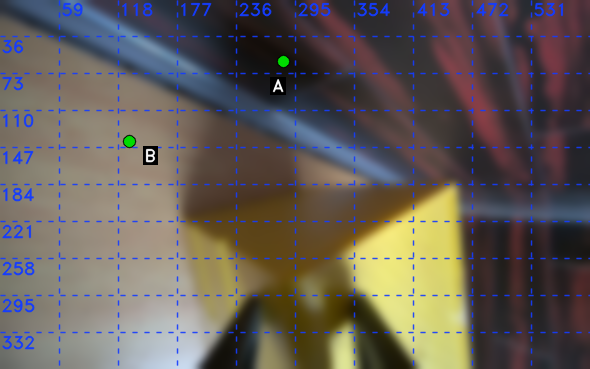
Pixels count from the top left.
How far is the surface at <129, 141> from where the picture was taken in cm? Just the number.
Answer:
22.0
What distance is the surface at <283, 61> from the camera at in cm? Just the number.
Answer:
23.7
